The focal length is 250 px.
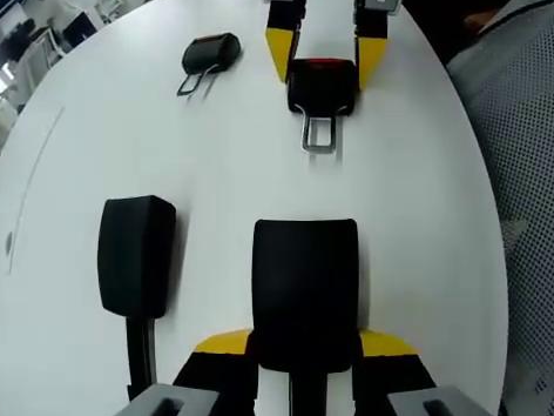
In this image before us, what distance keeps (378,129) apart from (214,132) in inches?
4.65

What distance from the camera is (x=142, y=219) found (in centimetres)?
12.6

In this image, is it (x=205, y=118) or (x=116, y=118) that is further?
(x=116, y=118)

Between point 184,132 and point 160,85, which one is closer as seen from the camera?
point 184,132

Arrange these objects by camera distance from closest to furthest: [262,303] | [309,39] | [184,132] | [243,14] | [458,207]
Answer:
[262,303] < [458,207] < [184,132] < [309,39] < [243,14]

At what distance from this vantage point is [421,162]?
0.463 feet

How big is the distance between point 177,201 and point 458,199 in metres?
0.185

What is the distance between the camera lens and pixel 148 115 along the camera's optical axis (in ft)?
0.653

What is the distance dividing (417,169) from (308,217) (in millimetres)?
78

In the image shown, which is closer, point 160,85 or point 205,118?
point 205,118

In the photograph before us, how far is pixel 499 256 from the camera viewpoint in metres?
0.110

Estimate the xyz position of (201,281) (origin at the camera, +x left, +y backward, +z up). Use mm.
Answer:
(45, -138, -43)

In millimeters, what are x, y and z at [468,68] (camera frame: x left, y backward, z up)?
(-178, -156, 135)

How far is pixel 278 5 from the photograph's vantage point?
13.1cm

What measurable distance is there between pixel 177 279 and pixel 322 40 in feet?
0.783

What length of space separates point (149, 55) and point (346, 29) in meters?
0.245

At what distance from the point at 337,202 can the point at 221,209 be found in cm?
7.1

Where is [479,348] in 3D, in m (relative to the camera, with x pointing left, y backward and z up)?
(-0.118, -0.093, -0.085)

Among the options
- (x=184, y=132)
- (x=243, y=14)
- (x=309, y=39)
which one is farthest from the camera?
(x=243, y=14)

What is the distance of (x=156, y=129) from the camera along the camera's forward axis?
0.189 m

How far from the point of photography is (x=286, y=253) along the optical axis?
0.341 ft

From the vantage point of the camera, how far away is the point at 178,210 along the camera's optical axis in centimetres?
15.7

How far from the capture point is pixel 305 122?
157 millimetres
